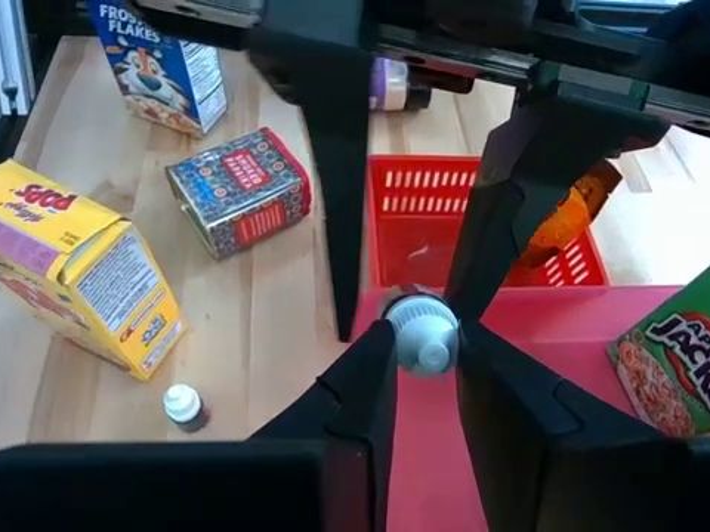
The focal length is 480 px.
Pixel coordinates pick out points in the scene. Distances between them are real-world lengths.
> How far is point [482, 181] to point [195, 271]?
About 256 millimetres
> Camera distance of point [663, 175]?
About 429 millimetres
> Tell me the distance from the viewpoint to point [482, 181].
About 146 millimetres
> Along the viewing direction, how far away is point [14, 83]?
About 414 millimetres
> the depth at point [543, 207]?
About 120 millimetres
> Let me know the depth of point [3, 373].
About 306 millimetres
